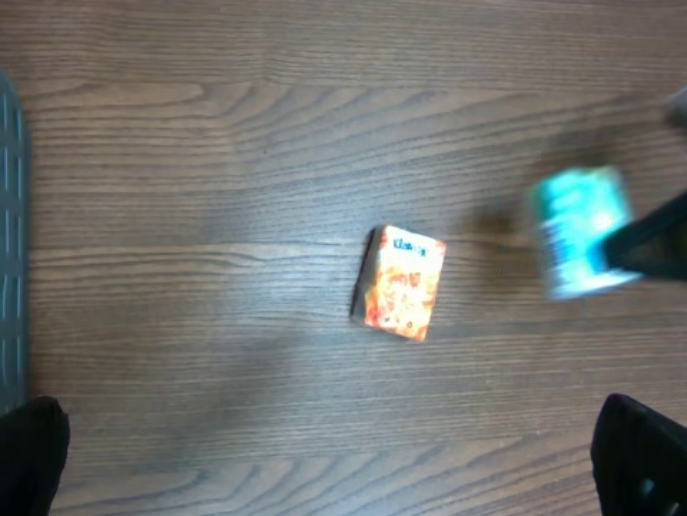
1. The surface at (407,490) is how far from the camera? I need it in mm. A rough figure will do. Don't use digits.
Three hundred fifty-seven millimetres.
2. What's the as-the-crow-flies distance from the surface at (407,490) to the surface at (222,214)? I need it in mm. A rough figure will do. Don't use digits.
Two hundred fifty-two millimetres.
3. Between the surface at (140,142) and the surface at (553,85), what's the distance? I need it in mm. A rough figure will do. Don't use digits.
Three hundred forty-three millimetres.
4. Compare the depth of the surface at (388,215) and the surface at (89,330); which is closer to the camera?
The surface at (89,330).
5. Find the distance between the surface at (388,215) and the surface at (89,330). I need it in mm. A rough figure will do. Don't use digits.
Two hundred thirty-six millimetres.
